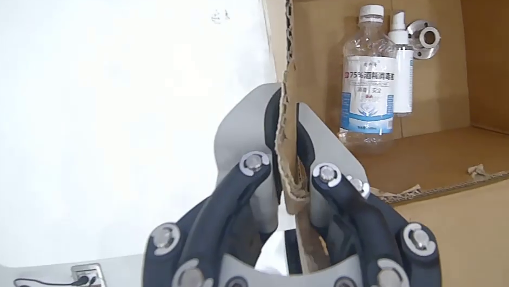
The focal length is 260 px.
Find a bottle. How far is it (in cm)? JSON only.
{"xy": [369, 51], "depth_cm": 31.9}
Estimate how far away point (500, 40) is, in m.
0.321
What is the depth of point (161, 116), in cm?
34.8
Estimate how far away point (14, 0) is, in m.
0.307
